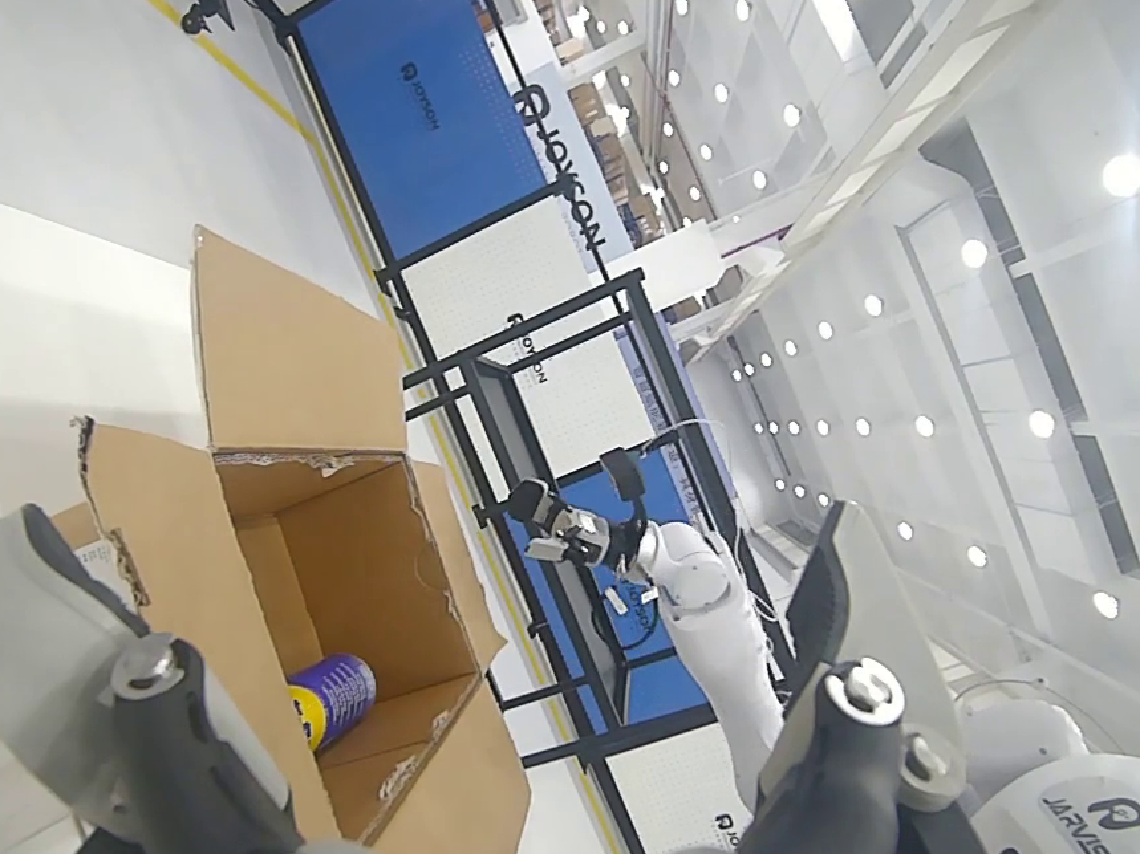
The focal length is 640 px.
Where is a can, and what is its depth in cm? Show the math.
Position in the image: (329, 696)
Edges: (317, 661), (351, 729)
Size in pixels = √((351 - 317)² + (729 - 661)²) = 76 px
True size ≈ 6.4 cm
Distance = focal length · true size / size in pixels = 640 · 6.4 / 76 = 53.9 cm
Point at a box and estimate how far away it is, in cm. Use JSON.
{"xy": [345, 566], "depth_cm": 64.0}
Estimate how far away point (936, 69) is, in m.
3.876
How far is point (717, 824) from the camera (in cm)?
329.1
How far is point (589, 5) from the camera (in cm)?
514.9
